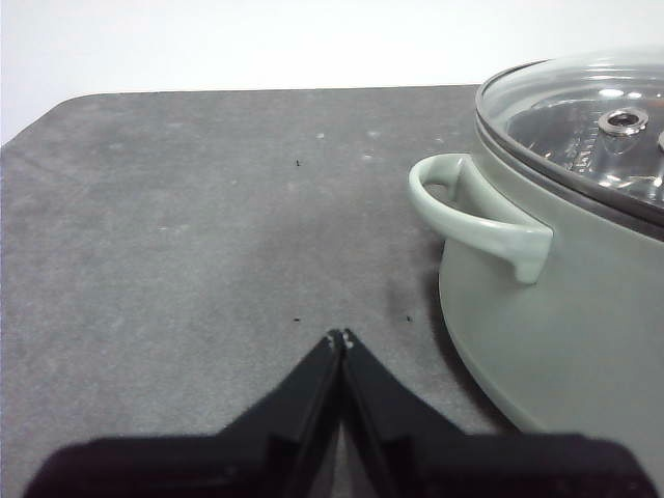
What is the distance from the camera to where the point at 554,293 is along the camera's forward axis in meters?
0.180

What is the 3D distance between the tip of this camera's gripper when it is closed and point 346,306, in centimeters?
19.8

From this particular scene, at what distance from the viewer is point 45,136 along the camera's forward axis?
58.5 cm

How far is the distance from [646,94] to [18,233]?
475 millimetres

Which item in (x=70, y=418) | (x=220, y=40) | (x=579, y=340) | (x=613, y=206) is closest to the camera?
(x=613, y=206)

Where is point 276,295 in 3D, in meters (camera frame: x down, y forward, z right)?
(0.032, 0.331, -0.045)

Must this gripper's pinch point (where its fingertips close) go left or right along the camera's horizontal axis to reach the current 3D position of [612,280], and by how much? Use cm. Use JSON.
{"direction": "right", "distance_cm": 9.0}

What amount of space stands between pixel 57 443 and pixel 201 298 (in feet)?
0.394

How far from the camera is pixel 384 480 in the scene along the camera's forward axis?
0.236 ft

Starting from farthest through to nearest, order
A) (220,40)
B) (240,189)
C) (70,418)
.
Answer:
(220,40) → (240,189) → (70,418)

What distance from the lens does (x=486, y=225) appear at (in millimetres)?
173

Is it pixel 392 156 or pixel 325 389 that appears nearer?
pixel 325 389

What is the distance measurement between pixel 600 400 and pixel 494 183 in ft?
0.304

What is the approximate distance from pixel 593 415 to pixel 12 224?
0.453m

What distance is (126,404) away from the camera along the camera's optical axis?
257mm

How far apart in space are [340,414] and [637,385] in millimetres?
111

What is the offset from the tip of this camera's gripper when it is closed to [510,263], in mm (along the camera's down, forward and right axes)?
(-24, 59, 65)

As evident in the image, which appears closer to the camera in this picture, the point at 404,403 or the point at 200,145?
the point at 404,403

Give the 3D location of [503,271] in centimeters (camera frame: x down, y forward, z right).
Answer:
(0.9, 19.9, 6.9)

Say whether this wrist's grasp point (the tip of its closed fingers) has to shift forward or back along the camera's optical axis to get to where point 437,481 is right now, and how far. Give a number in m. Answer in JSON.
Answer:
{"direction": "back", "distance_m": 0.071}

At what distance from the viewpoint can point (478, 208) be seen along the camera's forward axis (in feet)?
0.671

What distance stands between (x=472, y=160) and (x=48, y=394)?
10.18 inches

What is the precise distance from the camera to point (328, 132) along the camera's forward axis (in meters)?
0.588

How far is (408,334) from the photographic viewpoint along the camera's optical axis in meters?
0.299

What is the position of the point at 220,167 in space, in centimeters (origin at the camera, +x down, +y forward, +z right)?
(-8.8, 50.6, -12.8)

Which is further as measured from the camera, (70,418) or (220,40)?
(220,40)

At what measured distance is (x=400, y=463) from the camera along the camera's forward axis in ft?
0.199
